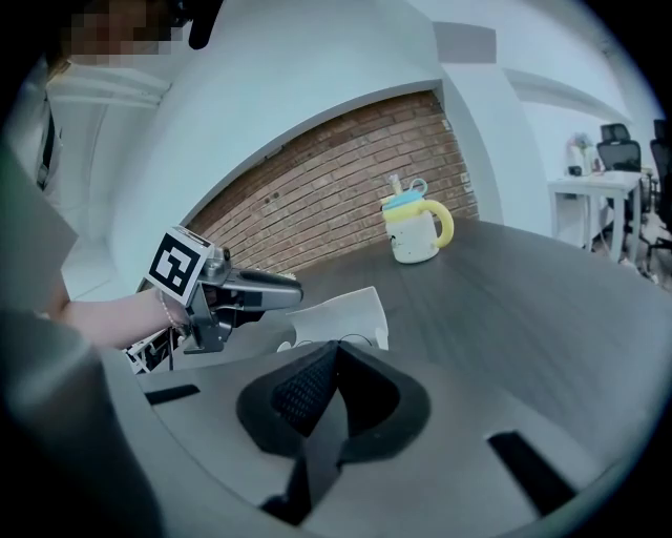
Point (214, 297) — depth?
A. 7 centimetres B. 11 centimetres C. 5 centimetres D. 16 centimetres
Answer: D.
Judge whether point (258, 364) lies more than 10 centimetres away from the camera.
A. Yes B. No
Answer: B.
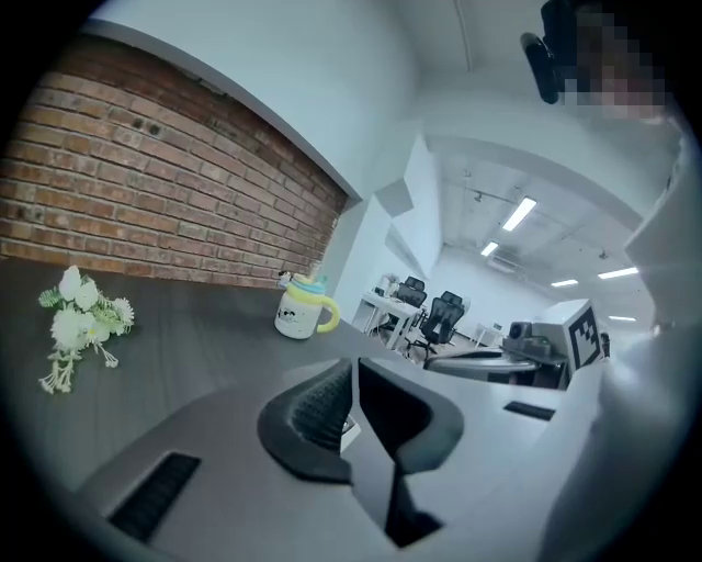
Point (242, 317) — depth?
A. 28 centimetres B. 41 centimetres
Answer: B.
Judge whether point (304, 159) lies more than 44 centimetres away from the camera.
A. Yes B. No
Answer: A.
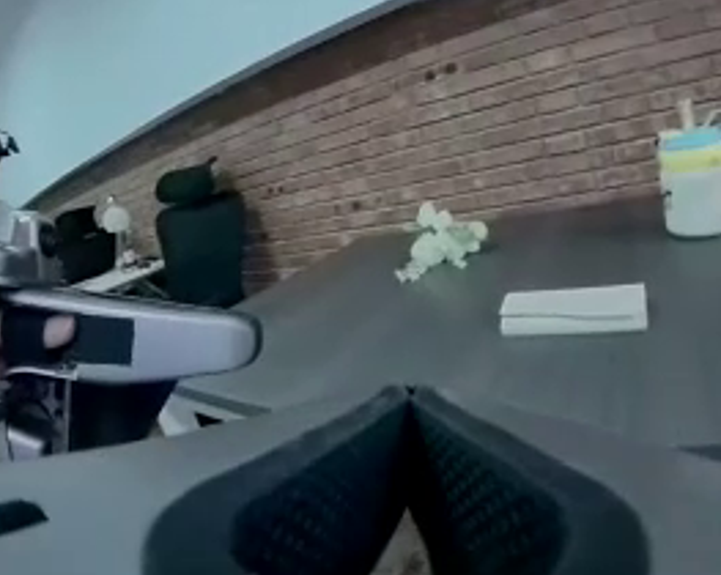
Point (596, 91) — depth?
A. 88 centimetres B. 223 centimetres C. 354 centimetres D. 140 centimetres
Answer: A.
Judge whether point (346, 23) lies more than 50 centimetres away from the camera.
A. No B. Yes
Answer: B.
